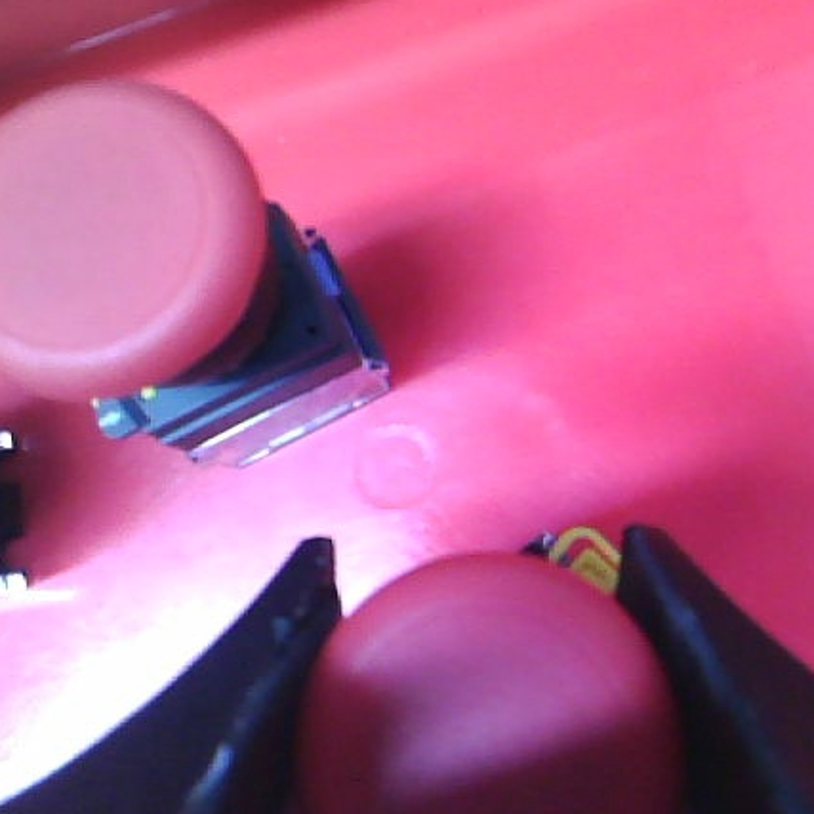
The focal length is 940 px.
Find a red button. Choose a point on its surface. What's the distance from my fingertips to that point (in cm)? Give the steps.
Where the fingertips would meet: at (500, 607), depth ≈ 11.7 cm
Red button: at (103, 229), depth ≈ 10.7 cm
Forward = object depth − fingertip depth = 10.7 − 11.7 = -1.0 cm
Right of the fingertips ≈ -4.5 cm
Down from the fingertips ≈ -4.6 cm
Distance = √(forward² + right² + down²) = √((-1.0)² + (-4.5)² + (-4.6)²) = 6.5 cm
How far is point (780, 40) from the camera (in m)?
0.189
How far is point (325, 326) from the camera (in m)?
0.142
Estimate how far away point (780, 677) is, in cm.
8.0
